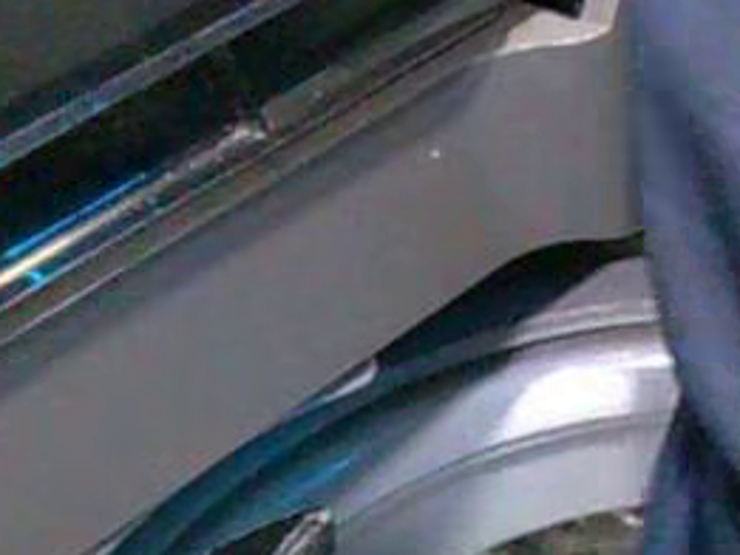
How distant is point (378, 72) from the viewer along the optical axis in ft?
0.996

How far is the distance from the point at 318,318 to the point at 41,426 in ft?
0.249

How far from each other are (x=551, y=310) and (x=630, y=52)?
10.8 centimetres

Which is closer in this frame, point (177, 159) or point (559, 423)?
point (177, 159)

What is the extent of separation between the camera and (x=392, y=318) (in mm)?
329

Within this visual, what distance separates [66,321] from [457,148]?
11.0 centimetres

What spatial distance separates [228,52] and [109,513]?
12.1 centimetres

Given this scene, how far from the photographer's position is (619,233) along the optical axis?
0.336m

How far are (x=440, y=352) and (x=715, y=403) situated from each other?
0.412ft

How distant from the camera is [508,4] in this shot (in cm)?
31.5

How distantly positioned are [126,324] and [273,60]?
0.075 metres

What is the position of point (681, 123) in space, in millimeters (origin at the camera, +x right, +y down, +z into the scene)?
(77, -38, 282)

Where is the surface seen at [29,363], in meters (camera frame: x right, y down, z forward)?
(-0.078, 0.021, 0.276)

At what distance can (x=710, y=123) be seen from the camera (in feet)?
0.899

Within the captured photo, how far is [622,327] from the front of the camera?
0.386m

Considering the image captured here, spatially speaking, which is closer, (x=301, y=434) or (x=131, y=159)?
(x=131, y=159)

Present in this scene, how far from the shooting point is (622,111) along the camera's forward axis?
1.025ft

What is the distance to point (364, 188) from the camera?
30.6 centimetres

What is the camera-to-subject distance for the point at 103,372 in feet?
0.940

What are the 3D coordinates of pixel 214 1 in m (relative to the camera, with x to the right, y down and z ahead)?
(-0.037, -0.066, 0.294)
